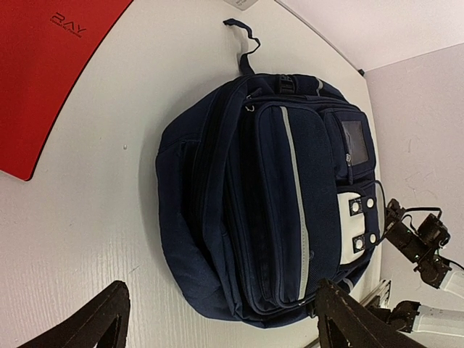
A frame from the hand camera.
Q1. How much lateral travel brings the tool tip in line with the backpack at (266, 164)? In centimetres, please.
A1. 3.8 centimetres to the right

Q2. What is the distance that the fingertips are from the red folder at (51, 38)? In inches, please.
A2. 10.3 inches

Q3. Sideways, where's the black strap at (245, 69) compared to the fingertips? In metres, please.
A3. 0.027 metres to the right

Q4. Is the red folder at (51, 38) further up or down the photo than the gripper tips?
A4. up

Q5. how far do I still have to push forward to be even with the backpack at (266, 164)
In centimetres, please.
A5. 15.1 centimetres

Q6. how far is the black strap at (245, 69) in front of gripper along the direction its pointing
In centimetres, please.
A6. 30.9 centimetres

